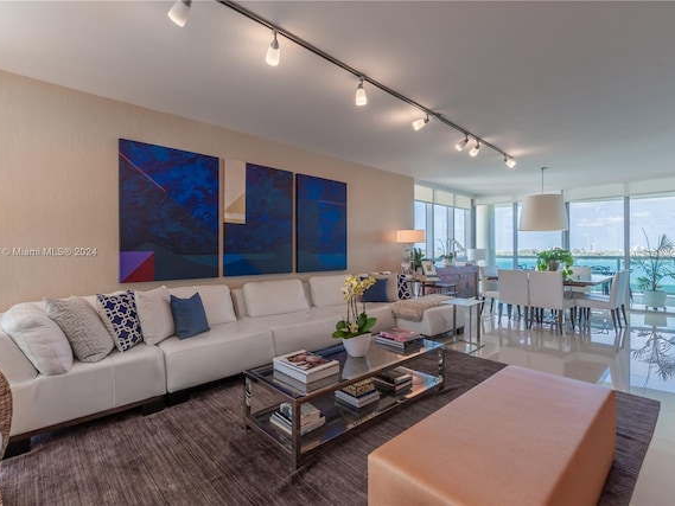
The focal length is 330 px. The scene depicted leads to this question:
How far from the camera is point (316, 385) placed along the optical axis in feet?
6.43

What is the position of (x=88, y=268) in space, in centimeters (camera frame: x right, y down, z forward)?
(-223, 14, 283)

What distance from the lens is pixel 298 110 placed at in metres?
3.20

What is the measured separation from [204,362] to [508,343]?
356 centimetres

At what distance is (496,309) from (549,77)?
15.5 feet

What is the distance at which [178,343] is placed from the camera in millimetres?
2595

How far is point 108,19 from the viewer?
1.88 meters

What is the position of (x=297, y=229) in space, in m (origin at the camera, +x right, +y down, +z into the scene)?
(-0.55, -0.32, 4.37)

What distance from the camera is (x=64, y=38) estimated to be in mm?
2056

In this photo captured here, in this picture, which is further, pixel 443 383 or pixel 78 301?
pixel 443 383

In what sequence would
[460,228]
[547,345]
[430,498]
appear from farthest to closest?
[460,228], [547,345], [430,498]

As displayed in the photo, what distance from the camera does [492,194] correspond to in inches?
333

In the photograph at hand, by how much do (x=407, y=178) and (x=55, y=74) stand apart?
5.19 m

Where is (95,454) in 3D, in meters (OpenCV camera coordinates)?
(-1.43, 1.19, 1.88)

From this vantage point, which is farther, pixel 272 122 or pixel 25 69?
pixel 272 122

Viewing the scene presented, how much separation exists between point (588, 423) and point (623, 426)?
1.19 meters

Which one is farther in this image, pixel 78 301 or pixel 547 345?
pixel 547 345

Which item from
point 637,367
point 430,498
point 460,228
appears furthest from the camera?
point 460,228

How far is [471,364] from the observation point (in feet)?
11.2

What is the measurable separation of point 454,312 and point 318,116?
9.18 ft

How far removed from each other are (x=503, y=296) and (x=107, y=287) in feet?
16.6

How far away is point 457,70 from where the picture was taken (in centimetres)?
256

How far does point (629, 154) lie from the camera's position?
4.92 metres
